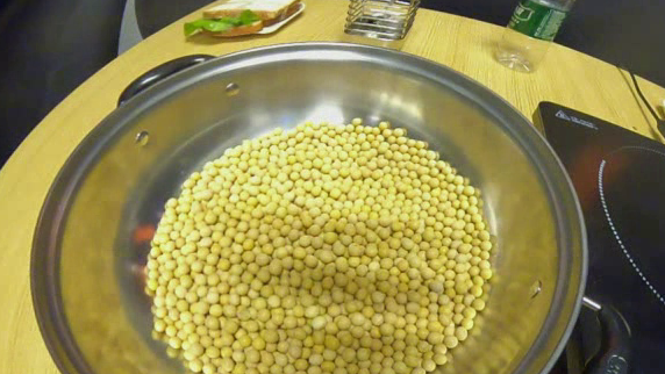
range to point <412, 249> (cm): 18.4
point <174, 237> distance from viewpoint (cm): 18.8
lens-to-point <426, 217> distance (cm): 19.6
front-most of point <241, 29>, point <594, 166>: point <594, 166>
viewer distance to point <540, 179> (cm): 16.2
point <650, 199> camera distance (cm): 19.8
point <174, 237>–point <540, 179> distance (cm): 19.2
Euclidean distance point <412, 249> to point <426, 217> (cm): 2.4
